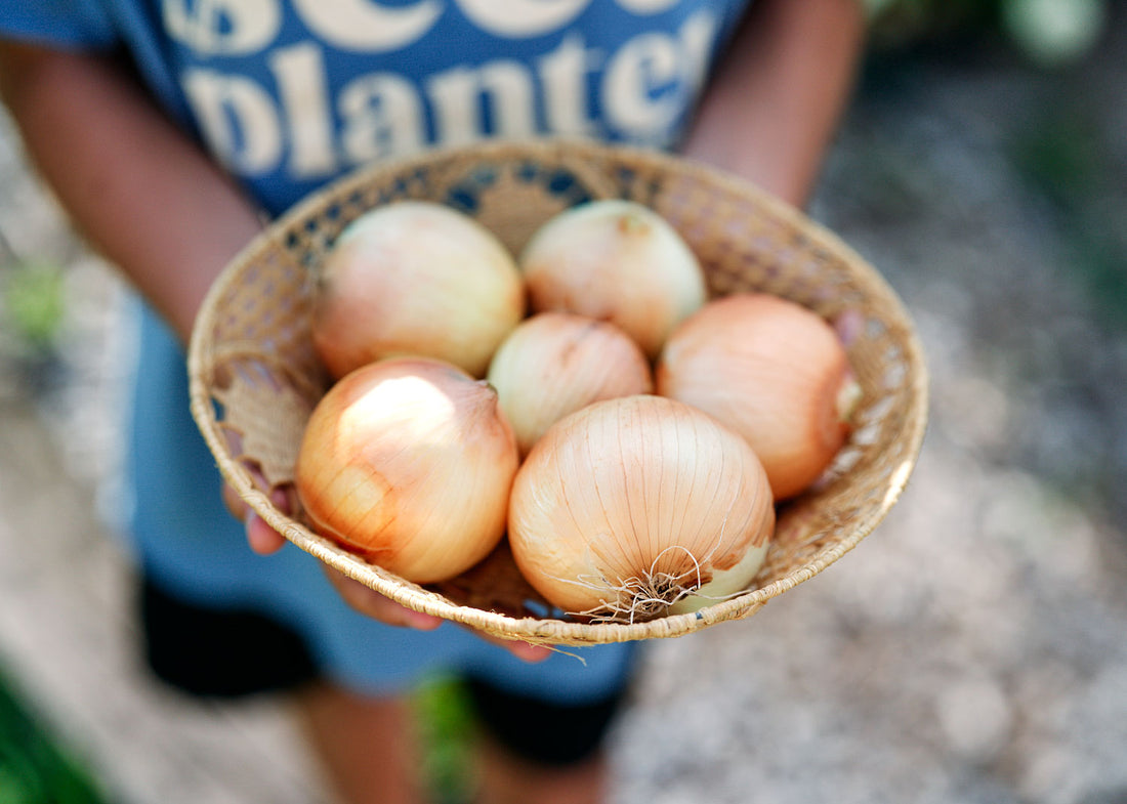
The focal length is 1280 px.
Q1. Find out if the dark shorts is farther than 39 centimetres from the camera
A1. Yep

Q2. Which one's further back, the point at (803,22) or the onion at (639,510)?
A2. The point at (803,22)

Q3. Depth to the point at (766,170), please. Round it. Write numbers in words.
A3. Fifty-eight centimetres

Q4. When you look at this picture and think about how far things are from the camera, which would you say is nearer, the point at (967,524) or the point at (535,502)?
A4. The point at (535,502)

